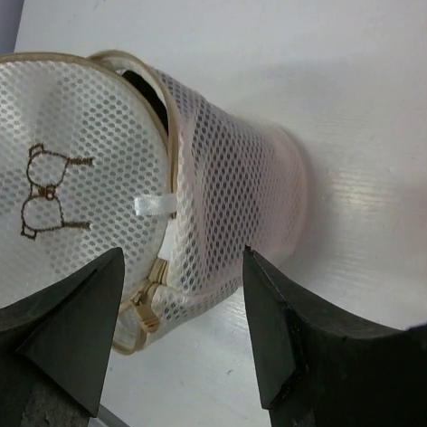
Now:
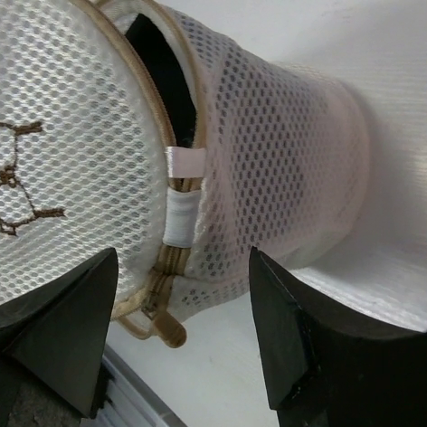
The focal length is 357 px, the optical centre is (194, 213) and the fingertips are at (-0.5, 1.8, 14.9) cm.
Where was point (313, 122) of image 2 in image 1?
[264, 165]
